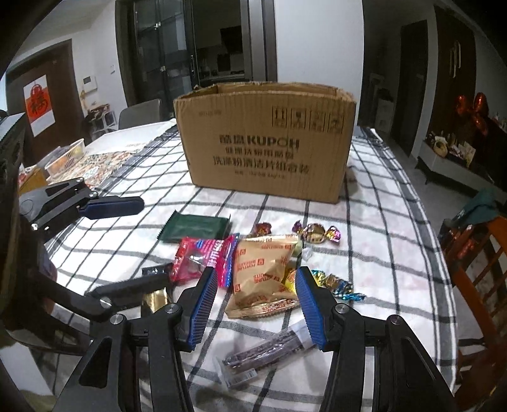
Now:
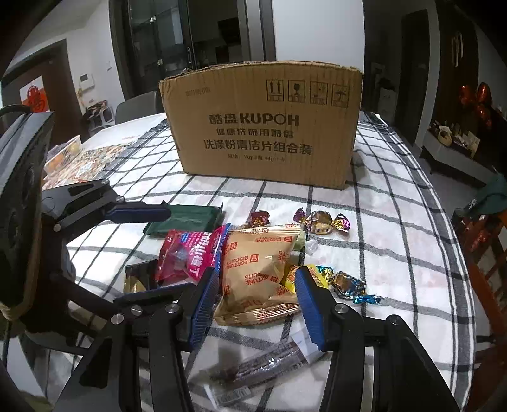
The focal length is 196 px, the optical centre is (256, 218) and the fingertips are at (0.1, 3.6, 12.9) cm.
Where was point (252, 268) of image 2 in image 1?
[259, 270]
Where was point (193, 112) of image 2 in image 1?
[205, 131]
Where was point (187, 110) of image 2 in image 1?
[199, 128]
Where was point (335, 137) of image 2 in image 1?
[329, 159]
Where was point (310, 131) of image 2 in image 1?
[308, 153]
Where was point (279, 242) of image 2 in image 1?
[281, 249]
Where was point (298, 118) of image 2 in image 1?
[298, 141]
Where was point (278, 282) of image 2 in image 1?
[280, 281]
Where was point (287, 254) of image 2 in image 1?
[287, 260]
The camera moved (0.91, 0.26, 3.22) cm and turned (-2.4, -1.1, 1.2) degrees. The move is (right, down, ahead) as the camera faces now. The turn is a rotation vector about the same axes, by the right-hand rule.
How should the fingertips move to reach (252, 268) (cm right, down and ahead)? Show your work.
Match in image 1: (259, 270)
Lens distortion: small
Without the rotation = (259, 270) rotated by (2.4, 1.1, -1.2) degrees = (264, 261)
Disparity in x = 264 − 252 = 12 px
Pixels from centre = 264 − 256 = 8 px
Depth = (focal length × move right − pixels from centre × move ahead) ÷ disparity = (196 × 0.91 − 8 × 3.22) ÷ 12 = (178.36 − 25.76) ÷ 12 = 152.6 ÷ 12 = 12.7 cm
Right of the camera = (x − centre x) × depth ÷ focal length = (252 − 256) × 12.7 ÷ 196 = -0.3 cm
Down from the camera = (y − centre y) × depth ÷ focal length = (268 − 218) × 12.7 ÷ 196 = 3.2 cm
From the fingertips = (right, down, depth) − fingertips = (-0.3, 3.2, 12.7) − (0.1, 3.6, 12.9) = (-0.4, -0.4, -0.2) cm
Between the fingers? yes
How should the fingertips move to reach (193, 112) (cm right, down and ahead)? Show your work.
Match in image 1: (205, 131)
Lens distortion: too large to triangulate
Depth ≈ 20.0 cm
Right of the camera ≈ -7.5 cm
Down from the camera ≈ -12.7 cm
From the fingertips = (right, down, depth) − fingertips = (-7.5, -12.7, 20.0) − (0.1, 3.6, 12.9) = (-7.6, -16.3, 7.1) cm
Between the fingers? no
